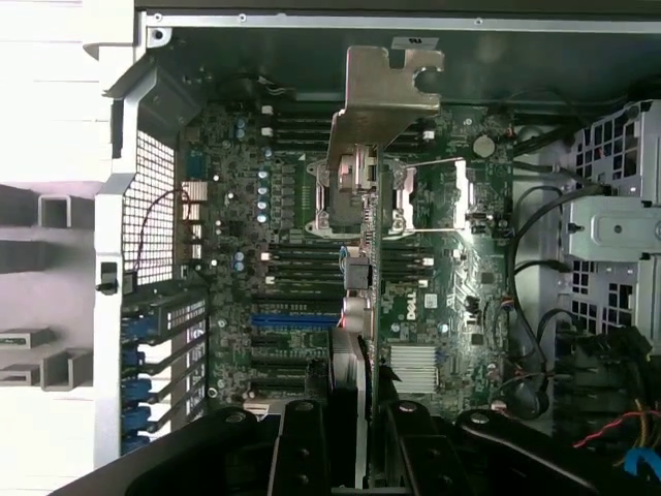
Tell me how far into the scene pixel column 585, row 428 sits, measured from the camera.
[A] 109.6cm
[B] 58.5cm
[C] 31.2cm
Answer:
C
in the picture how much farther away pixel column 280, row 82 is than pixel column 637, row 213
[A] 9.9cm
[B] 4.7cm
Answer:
B
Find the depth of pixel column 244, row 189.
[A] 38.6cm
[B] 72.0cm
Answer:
A
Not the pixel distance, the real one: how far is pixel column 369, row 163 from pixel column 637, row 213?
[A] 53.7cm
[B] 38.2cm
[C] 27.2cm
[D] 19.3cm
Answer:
C
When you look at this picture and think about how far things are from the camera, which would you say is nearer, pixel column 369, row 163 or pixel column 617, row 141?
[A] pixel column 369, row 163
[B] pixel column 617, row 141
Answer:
A
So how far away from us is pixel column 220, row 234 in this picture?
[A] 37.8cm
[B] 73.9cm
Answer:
A
